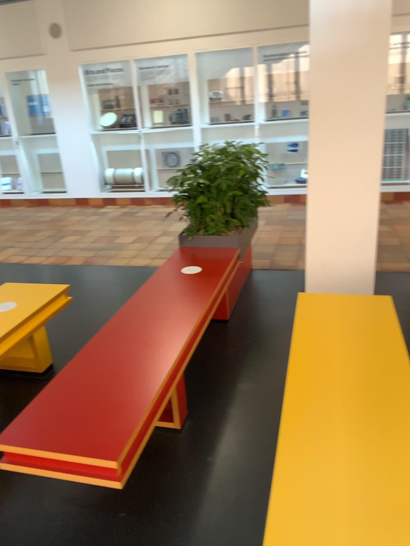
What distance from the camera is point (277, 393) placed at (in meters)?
2.51

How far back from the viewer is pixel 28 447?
1.65m

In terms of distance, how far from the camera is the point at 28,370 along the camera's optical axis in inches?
109

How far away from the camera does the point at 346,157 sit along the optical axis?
3.21 m

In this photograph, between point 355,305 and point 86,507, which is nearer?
point 86,507

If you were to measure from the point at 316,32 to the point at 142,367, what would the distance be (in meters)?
2.41

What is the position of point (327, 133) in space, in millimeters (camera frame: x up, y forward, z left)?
(977, 3174, -855)

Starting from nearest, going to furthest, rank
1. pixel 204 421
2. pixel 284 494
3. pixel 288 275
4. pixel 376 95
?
1. pixel 284 494
2. pixel 204 421
3. pixel 376 95
4. pixel 288 275

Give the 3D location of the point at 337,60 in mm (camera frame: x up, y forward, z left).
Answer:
(1402, 2983, -876)

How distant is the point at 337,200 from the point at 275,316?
0.97 meters

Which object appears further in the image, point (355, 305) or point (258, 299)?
point (258, 299)

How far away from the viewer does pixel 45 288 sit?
3002 mm

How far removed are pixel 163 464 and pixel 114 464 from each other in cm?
57

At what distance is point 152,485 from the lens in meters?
1.98

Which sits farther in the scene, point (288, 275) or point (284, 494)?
point (288, 275)

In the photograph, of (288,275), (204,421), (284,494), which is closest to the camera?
(284,494)

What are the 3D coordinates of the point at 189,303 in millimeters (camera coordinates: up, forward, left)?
(-178, 2662, 90)

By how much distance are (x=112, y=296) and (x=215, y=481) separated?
219cm

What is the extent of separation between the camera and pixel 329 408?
1704 millimetres

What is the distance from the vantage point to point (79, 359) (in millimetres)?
2160

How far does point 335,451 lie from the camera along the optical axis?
150cm

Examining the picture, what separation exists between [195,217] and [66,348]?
1.40 meters

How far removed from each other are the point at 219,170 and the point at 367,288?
147 cm
